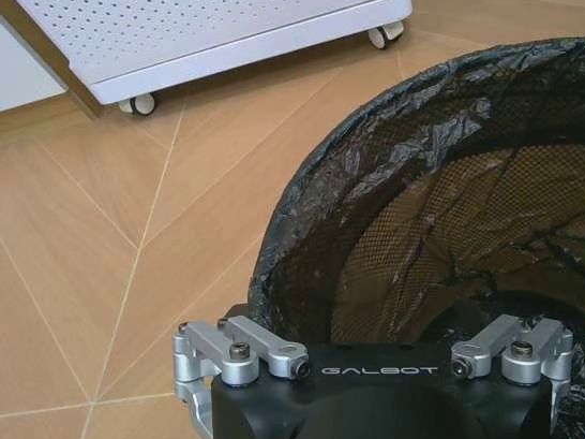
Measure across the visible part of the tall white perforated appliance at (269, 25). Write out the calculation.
Physical span ≈ 55.6 cm
Opposite edges: (39, 25), (400, 25)
Span in the image = 400 − 39 = 361 px
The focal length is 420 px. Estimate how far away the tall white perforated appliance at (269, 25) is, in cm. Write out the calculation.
Depth = focal length × physical span / span in the image = 420 × 55.6 / 361 = 64.7 cm
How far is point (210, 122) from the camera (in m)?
0.703
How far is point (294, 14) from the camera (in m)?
0.643
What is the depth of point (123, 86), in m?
0.727
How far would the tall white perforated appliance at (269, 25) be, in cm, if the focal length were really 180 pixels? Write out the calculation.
Depth = focal length × physical span / span in the image = 180 × 55.6 / 361 = 27.7 cm
